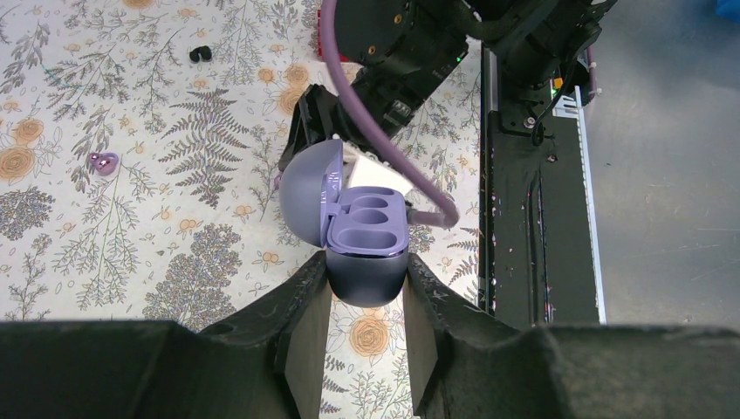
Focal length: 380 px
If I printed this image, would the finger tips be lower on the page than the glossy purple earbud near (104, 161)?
yes
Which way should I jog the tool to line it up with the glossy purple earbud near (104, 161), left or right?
left
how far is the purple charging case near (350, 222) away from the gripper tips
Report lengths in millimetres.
28 millimetres
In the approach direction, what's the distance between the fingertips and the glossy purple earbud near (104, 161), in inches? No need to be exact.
9 inches
